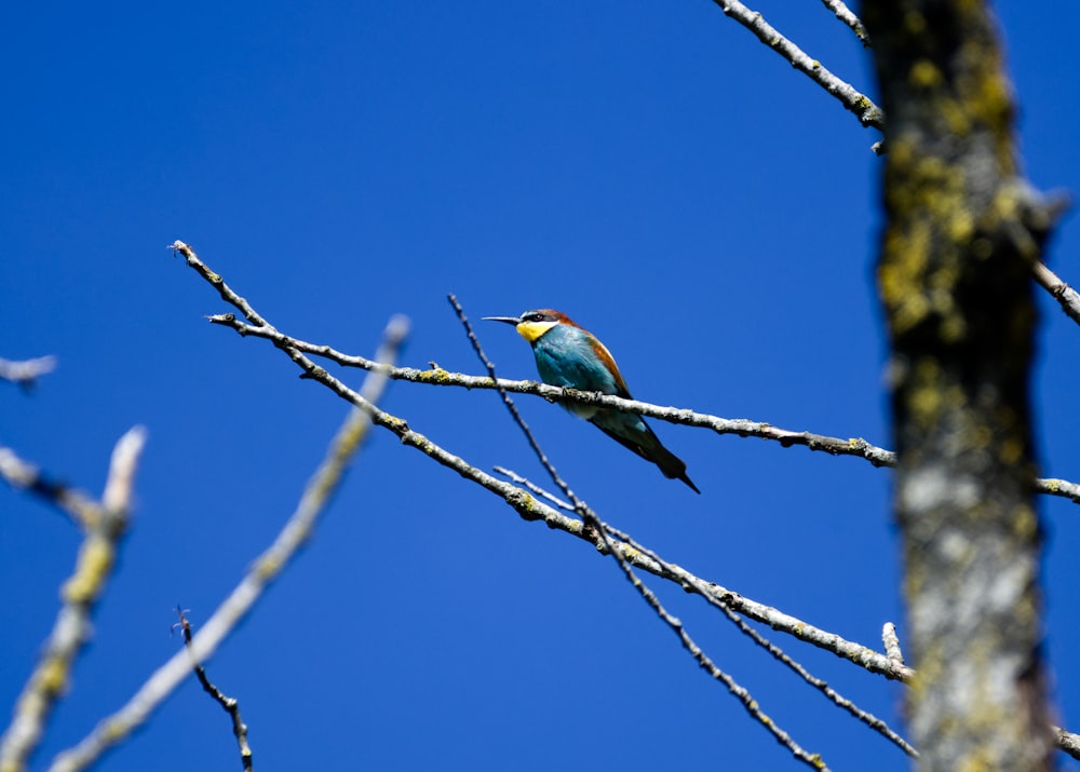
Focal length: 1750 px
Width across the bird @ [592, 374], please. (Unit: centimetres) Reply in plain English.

Edge to edge, the bird @ [592, 374] spans 6.0 centimetres.

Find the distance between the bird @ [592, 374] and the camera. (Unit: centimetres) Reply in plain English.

The range from the camera to the bird @ [592, 374] is 154.8 centimetres.

